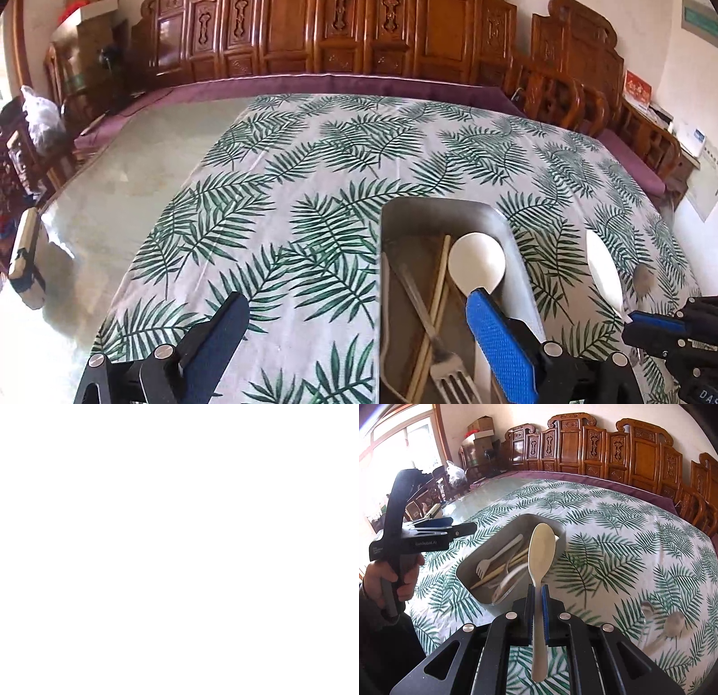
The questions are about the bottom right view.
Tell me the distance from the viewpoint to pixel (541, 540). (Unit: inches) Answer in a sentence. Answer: Pixel (541, 540) appears at a camera distance of 5.8 in.
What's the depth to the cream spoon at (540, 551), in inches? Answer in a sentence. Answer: From where the picture was taken, the cream spoon at (540, 551) is about 5.7 in away.
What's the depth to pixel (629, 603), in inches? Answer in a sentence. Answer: Pixel (629, 603) has a depth from the camera of 7.2 in.
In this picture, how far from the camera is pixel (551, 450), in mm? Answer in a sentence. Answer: From the viewpoint of this photo, pixel (551, 450) is 1120 mm away.
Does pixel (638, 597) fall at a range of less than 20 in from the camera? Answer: yes
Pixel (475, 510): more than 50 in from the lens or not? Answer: no
